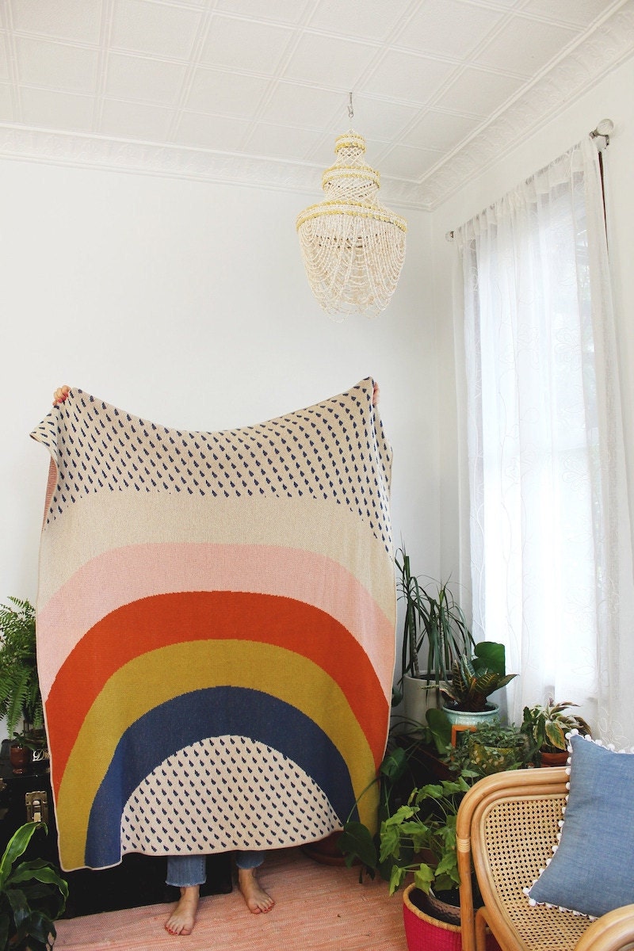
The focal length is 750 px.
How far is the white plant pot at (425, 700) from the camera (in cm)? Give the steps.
Endpoints: (422, 674), (422, 726)
Real size ≈ 19.0 cm
Size in the image = 726 − 674 = 52 px
Depth = focal length × real size ÷ size in the image = 750 × 19.0 ÷ 52 = 274.0 cm
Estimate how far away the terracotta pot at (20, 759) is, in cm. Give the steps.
Endpoints: (19, 744), (19, 775)
Real size ≈ 9.7 cm
Size in the image = 775 − 744 = 31 px
Depth = focal length × real size ÷ size in the image = 750 × 9.7 ÷ 31 = 234.7 cm
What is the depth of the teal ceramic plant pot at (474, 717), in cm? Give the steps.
Endpoints: (447, 718), (498, 713)
Real size ≈ 17.0 cm
Size in the image = √((498 − 447)² + (718 − 713)²) = 51 px
Depth = focal length × real size ÷ size in the image = 750 × 17.0 ÷ 51 = 250.0 cm
